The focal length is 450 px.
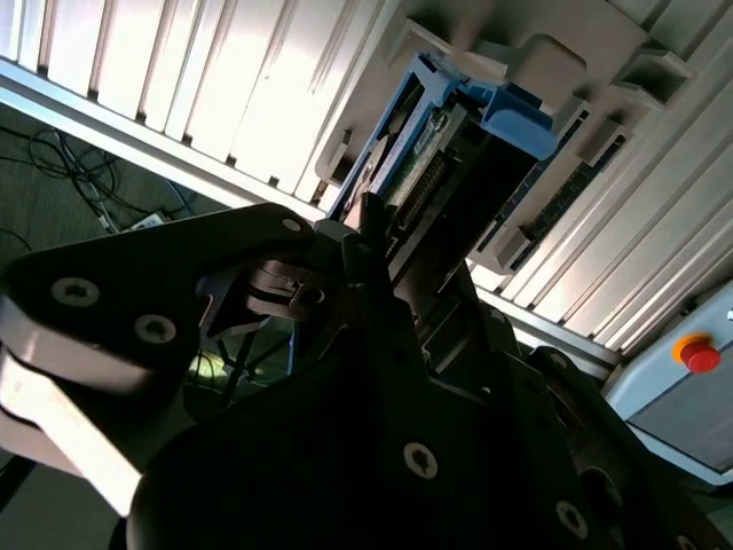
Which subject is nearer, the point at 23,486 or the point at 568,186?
the point at 568,186

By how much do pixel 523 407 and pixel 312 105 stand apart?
0.331 meters

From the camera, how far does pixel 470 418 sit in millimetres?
84

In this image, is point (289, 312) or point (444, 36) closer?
point (289, 312)

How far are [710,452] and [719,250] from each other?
0.830 feet

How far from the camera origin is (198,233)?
0.094 m

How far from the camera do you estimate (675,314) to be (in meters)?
0.454

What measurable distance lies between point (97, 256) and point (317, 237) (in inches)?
2.15

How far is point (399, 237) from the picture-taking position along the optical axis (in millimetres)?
134

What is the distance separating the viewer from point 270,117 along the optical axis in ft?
1.223

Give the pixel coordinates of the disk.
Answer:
(441,142)

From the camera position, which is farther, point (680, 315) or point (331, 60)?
point (680, 315)

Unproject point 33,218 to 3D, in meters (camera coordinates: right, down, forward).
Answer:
(-0.989, -0.163, 1.337)

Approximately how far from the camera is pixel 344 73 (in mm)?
355

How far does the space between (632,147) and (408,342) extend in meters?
0.378

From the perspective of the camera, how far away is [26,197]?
1.305 m

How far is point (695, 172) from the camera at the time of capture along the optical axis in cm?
38.6

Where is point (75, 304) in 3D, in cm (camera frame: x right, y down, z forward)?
(-4.4, 0.5, 6.7)
